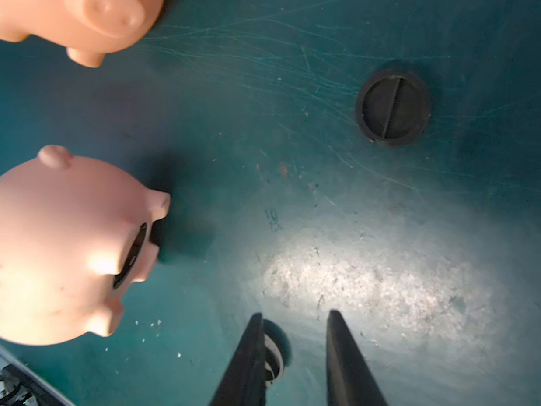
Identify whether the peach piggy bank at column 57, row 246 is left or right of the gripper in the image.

left

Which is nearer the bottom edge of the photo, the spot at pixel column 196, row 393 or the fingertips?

the spot at pixel column 196, row 393

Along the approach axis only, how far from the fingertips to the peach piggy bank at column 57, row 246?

~68 mm

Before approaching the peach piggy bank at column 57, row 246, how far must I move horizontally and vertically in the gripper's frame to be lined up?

134 mm left / 26 mm down

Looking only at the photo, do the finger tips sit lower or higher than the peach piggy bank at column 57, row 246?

lower

